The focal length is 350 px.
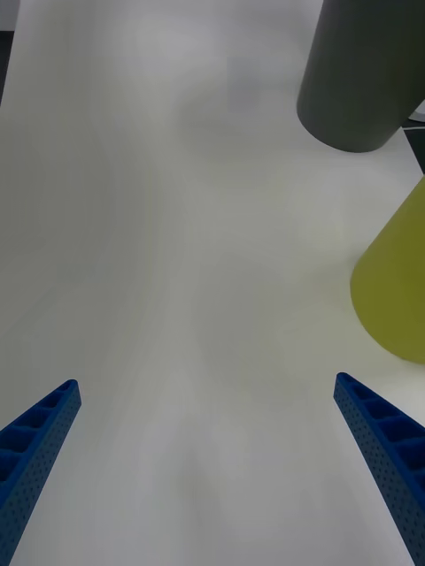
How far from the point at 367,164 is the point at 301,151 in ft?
0.352

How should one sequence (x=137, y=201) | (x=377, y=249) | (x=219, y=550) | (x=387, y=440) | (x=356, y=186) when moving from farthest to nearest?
(x=356, y=186) → (x=137, y=201) → (x=377, y=249) → (x=219, y=550) → (x=387, y=440)

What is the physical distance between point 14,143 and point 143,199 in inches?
7.01

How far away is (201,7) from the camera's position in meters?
0.647

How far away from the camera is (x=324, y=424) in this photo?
1.176 ft

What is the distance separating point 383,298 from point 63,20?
2.127 ft

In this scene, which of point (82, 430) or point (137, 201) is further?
point (137, 201)

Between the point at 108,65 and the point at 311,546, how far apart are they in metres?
0.672

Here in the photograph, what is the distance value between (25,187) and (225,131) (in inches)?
11.36

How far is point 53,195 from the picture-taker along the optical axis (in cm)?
41.3

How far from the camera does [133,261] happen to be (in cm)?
39.7

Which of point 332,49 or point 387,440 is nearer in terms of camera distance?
point 387,440

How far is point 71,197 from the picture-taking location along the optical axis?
1.368ft

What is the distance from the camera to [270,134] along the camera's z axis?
0.528m

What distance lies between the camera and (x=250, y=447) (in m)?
0.333

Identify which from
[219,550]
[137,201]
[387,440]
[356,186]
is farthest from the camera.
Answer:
[356,186]

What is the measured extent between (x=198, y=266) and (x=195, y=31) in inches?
18.85

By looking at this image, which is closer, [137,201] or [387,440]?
[387,440]

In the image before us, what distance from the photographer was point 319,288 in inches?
16.77

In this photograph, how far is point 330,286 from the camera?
0.430 meters

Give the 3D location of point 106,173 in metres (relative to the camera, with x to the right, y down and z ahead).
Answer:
(-0.130, -0.143, 0.443)

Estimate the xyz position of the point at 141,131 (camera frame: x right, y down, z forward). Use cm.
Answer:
(-9.5, -21.8, 48.8)

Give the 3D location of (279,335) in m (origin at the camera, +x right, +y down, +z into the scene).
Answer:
(0.079, 0.056, 0.389)
